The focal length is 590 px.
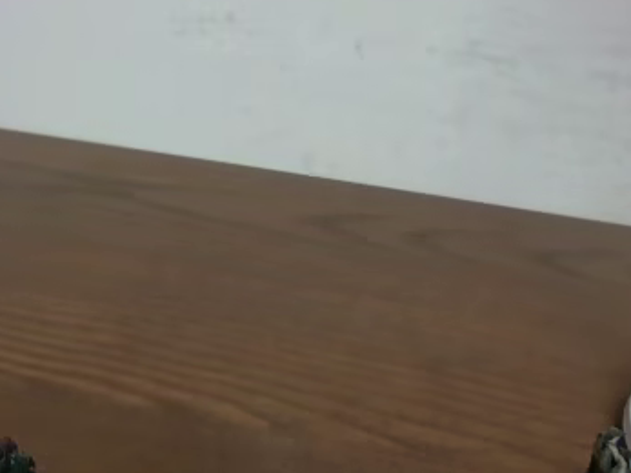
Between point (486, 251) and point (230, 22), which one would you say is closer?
point (486, 251)

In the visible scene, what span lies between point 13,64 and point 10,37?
0.085 feet

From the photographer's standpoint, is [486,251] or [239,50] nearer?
[486,251]

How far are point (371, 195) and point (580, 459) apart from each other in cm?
33.4

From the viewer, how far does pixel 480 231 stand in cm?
55.3

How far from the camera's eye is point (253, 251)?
1.538ft

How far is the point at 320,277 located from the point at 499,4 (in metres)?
0.29

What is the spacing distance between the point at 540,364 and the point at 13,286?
0.35m

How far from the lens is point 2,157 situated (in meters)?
0.57

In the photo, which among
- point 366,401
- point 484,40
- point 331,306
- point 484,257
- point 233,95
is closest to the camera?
point 366,401

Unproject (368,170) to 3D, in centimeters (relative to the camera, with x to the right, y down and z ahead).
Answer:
(5.4, -6.7, 61.0)

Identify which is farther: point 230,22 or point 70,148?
point 70,148

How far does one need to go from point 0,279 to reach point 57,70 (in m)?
0.28

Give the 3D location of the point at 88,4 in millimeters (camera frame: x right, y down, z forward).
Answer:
(-214, -218, 567)

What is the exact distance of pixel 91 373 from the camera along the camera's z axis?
12.92 inches

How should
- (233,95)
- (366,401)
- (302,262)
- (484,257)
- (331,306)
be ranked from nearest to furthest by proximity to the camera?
(366,401), (331,306), (302,262), (484,257), (233,95)

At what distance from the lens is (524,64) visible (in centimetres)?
55.0

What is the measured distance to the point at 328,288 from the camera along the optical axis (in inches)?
17.17

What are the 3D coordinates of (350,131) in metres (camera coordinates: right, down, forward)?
(0.034, -0.103, 0.595)

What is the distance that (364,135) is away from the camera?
1.953 ft

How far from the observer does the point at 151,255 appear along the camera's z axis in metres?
0.45

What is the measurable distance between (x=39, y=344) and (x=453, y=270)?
312mm

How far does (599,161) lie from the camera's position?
58.1 centimetres
